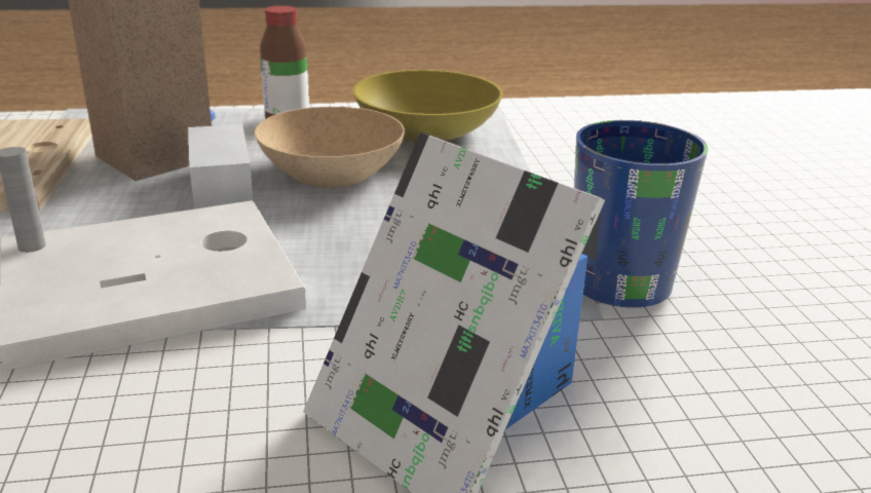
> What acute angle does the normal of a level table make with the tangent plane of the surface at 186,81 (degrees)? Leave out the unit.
0
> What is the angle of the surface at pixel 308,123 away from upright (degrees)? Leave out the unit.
31
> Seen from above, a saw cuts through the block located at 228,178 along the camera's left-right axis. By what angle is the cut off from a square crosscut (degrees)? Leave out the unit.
16
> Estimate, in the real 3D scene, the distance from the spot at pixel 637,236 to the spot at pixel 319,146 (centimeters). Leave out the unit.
35.4
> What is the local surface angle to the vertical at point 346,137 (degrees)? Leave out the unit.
42
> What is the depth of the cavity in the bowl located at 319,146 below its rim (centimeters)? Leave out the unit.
3.4
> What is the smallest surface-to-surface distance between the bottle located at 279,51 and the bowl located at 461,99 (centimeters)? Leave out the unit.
4.8
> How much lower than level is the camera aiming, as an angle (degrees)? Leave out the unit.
28
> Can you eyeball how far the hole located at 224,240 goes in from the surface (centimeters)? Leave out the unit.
1.4
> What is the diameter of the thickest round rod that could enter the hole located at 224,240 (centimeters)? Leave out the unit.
3.2
